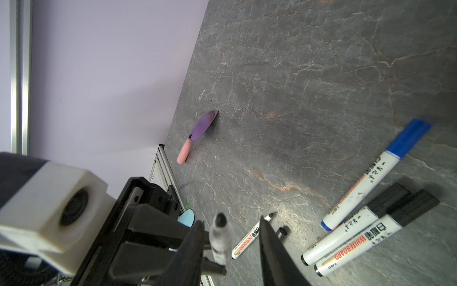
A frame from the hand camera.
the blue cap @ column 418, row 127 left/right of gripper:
right
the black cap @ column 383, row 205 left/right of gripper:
right
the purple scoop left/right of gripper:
left
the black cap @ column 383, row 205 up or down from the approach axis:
down
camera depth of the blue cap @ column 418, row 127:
5.7 inches
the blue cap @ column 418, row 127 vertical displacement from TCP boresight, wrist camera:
up 1.2 inches
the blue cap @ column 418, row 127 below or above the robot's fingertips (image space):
above
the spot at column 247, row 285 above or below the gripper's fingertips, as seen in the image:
below
